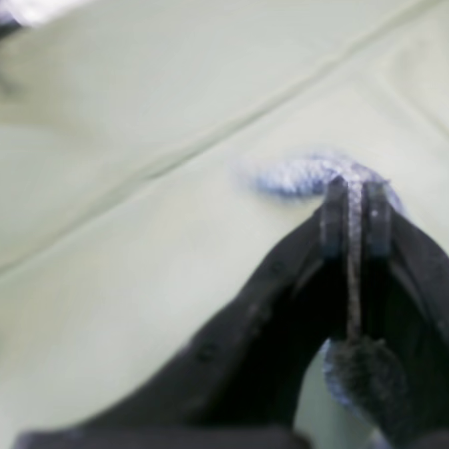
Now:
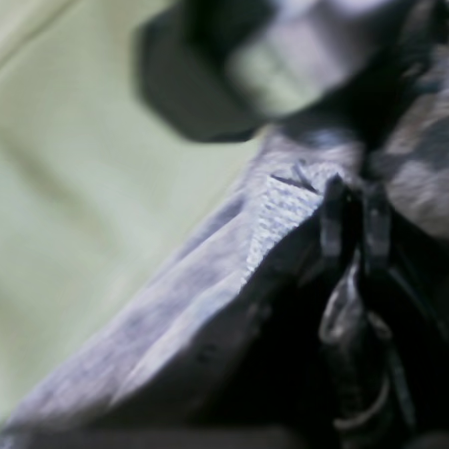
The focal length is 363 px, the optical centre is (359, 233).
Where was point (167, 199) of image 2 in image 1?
out of view
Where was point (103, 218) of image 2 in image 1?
out of view
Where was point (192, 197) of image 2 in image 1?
out of view
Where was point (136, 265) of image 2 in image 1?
out of view
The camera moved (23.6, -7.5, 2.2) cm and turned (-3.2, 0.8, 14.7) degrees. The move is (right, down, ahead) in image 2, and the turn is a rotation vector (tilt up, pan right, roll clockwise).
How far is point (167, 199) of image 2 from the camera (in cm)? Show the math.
Match in image 1: out of view, so can't triangulate
Estimated depth ≈ 20.3 cm
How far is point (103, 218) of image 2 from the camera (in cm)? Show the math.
Match in image 1: out of view, so can't triangulate
Estimated depth ≈ 20.5 cm
